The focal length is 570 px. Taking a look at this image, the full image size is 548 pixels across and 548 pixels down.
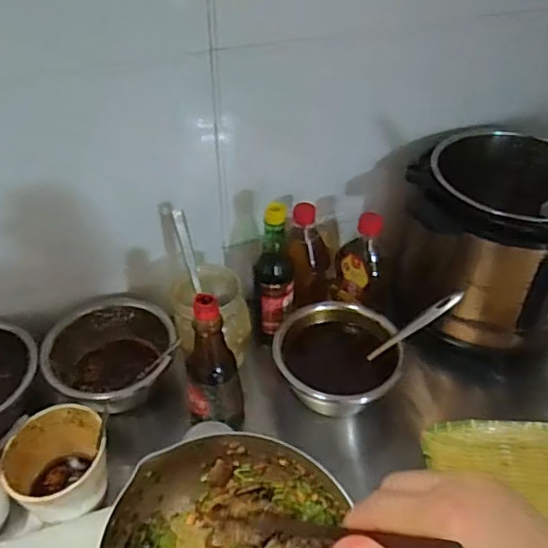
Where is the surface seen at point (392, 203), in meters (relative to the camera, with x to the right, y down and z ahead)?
(0.174, -0.103, 0.843)

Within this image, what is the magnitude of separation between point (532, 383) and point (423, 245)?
0.30 meters

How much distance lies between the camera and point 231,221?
0.85 metres

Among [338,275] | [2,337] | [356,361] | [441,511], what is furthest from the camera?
[356,361]

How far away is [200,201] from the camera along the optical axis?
2.731 ft

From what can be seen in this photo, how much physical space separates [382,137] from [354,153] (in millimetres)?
47

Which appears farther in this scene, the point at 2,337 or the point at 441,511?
the point at 2,337

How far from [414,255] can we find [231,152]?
0.32m

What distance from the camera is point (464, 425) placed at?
74.1cm

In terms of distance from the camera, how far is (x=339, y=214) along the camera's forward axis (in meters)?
0.91

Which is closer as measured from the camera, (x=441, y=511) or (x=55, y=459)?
(x=441, y=511)

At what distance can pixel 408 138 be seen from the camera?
872mm

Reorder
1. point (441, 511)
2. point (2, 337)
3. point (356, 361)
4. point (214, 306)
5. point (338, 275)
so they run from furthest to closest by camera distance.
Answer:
point (356, 361), point (338, 275), point (2, 337), point (214, 306), point (441, 511)

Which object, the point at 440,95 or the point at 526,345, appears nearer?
the point at 440,95

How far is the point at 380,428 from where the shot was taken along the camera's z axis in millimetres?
844

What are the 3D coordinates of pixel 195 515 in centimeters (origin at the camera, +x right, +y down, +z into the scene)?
(-6.8, 20.7, 49.3)

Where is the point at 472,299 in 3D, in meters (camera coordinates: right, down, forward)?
(0.280, 0.035, 0.809)

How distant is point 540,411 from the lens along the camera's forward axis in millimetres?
887

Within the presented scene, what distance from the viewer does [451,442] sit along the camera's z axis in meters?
0.74

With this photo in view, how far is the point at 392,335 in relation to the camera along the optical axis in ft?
2.57

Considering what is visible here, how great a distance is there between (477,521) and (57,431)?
1.874ft

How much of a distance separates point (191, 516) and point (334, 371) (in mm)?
494

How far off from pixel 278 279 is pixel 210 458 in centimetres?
35.1
